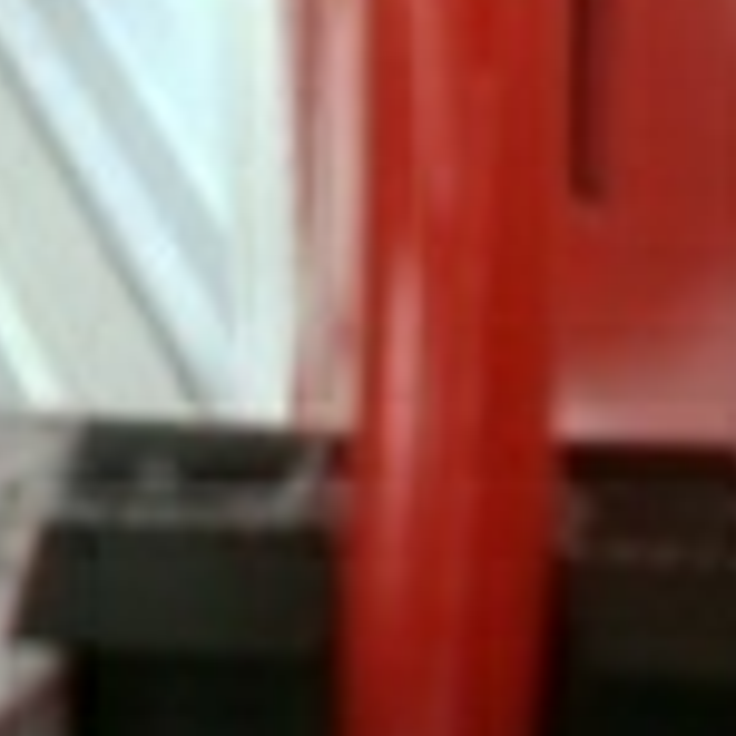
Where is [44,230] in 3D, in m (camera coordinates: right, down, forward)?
(-0.028, -0.012, 0.128)

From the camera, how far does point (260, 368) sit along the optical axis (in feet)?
0.363

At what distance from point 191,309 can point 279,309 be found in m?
0.022

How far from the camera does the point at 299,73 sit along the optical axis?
3.76 inches

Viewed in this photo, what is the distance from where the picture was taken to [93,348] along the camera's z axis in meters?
0.122

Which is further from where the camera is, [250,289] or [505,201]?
[250,289]

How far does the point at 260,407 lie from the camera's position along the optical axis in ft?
0.370

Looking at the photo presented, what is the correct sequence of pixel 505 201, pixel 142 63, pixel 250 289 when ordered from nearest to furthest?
pixel 505 201
pixel 250 289
pixel 142 63

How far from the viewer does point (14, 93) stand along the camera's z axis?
13.7 cm

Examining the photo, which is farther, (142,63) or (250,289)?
(142,63)

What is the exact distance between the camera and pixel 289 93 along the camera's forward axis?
0.315 feet

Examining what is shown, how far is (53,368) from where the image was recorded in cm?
12.1

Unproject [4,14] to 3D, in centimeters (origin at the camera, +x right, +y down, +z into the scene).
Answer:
(-3.5, -3.4, 14.1)

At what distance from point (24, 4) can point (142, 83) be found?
0.016 metres

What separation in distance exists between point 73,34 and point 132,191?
0.019 meters

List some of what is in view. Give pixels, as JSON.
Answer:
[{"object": "tomato disc", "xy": [446, 309]}]

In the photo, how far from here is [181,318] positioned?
0.125m
